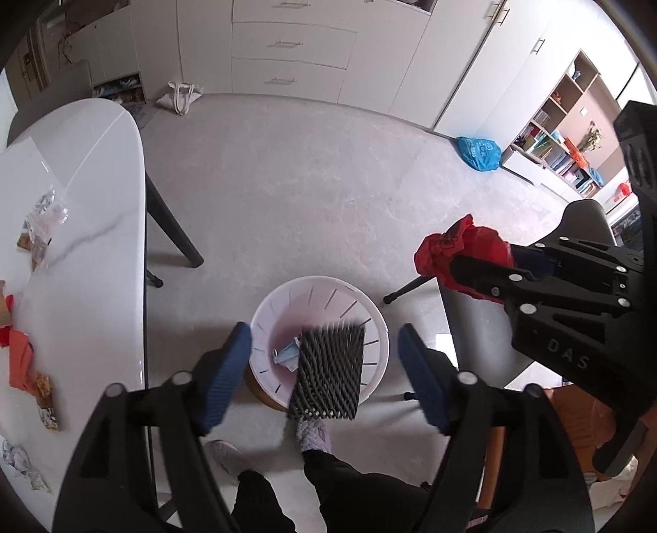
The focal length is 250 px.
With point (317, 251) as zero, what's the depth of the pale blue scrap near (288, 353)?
Close to -50.4 centimetres.
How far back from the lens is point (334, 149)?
The depth is 139.4 centimetres.
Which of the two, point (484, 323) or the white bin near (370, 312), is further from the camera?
Point (484, 323) is more distant.
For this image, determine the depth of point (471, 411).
6.0 centimetres or so.
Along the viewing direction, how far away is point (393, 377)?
I'd say 92.2 centimetres.
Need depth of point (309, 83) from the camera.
The camera is 142.5 centimetres from point (309, 83).
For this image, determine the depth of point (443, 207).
Estimated at 137.4 centimetres.
